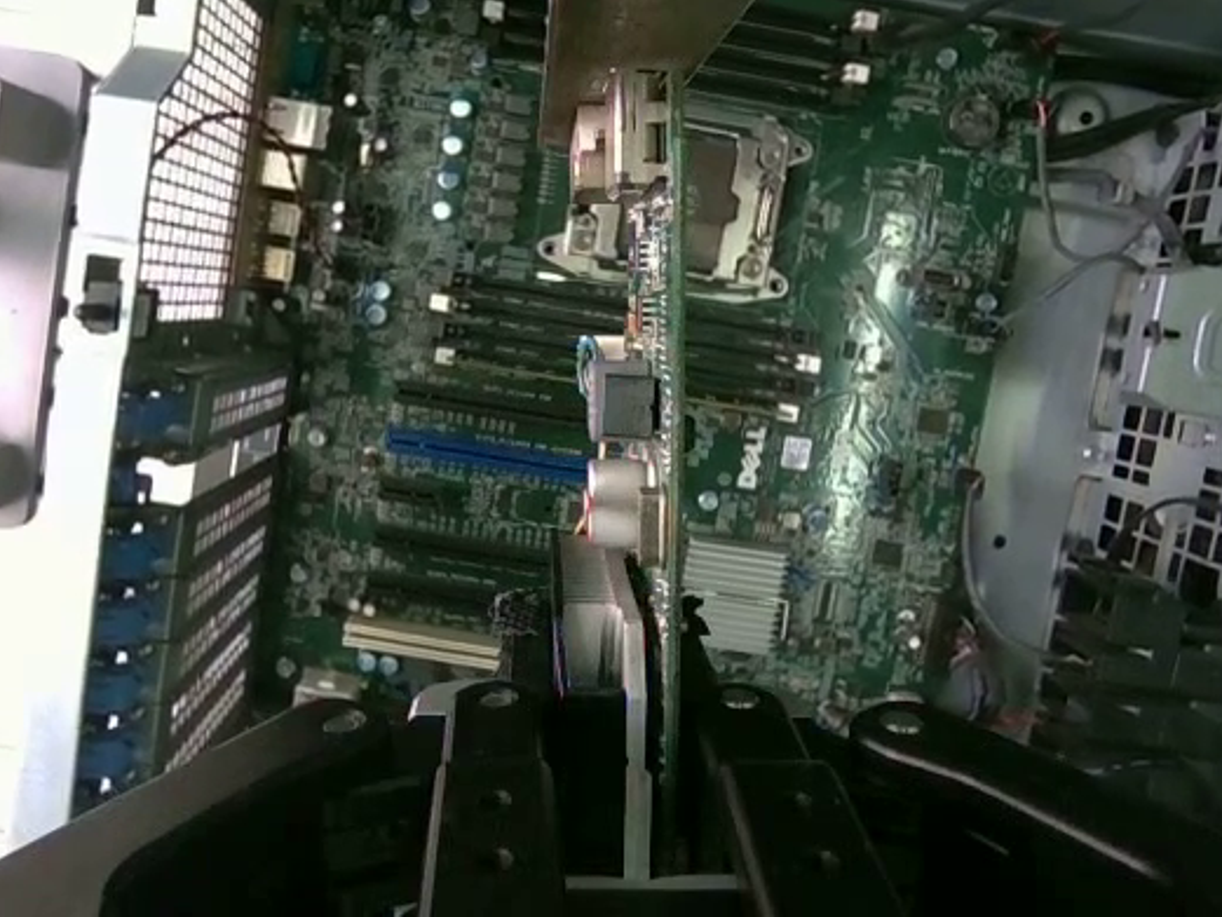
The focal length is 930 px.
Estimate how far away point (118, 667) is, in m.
0.275
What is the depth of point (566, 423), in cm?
38.1
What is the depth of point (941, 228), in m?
0.378
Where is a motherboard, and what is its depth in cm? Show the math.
Pixel: (442, 273)
Edge pixels: (272, 306), (988, 377)
Apparent size = sqrt((988 - 272)**2 + (377 - 306)**2) = 720 px
Real size ~ 29.6 cm
Depth = focal length * real size / apparent size = 930 * 29.6 / 720 = 38.2 cm
